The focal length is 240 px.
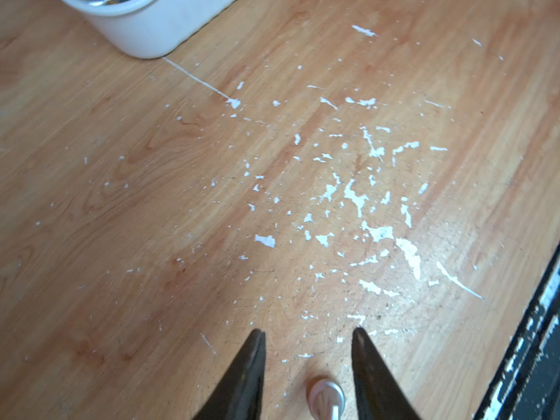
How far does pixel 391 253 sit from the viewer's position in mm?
220

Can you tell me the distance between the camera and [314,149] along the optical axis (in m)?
0.244

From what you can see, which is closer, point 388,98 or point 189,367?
point 189,367

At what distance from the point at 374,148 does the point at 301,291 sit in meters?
0.153

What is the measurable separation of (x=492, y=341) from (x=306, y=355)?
16.7 cm

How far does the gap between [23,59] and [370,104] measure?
14.44 inches

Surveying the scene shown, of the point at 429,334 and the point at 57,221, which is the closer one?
the point at 429,334

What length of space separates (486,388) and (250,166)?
0.925 ft

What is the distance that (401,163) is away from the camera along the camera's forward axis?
0.237 metres

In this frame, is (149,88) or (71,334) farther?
(149,88)

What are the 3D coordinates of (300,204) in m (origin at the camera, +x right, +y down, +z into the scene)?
(0.022, -0.005, 0.234)

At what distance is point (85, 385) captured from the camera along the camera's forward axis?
21.4 cm

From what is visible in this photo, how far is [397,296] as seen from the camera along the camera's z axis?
0.212m

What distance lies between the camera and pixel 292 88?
0.259 m

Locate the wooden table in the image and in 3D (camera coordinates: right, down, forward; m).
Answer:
(108, 219), at (-0.155, 0.007, 0.240)

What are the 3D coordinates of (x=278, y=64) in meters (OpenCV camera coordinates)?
(0.000, -0.152, 0.266)

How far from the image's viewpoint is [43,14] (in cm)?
29.0

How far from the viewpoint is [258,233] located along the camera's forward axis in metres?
0.230
